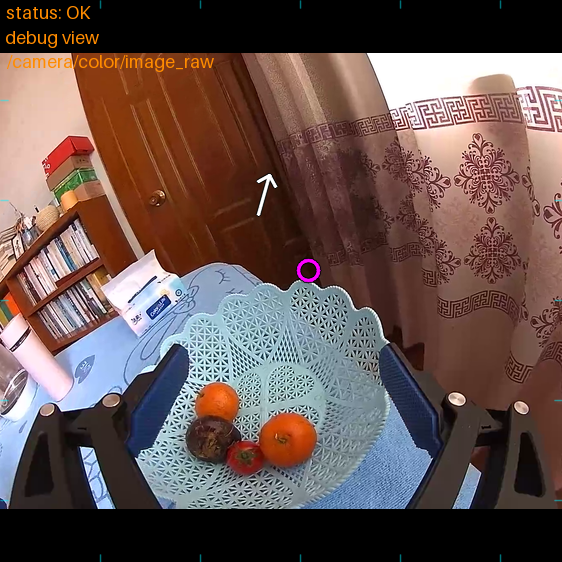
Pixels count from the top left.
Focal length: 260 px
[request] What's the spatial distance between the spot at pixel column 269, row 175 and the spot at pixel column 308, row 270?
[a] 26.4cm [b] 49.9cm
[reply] [b]
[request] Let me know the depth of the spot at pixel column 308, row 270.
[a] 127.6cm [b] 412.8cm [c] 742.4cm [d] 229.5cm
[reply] [a]
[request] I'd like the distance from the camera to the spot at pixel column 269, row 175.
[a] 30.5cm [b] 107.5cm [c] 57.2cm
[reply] [b]
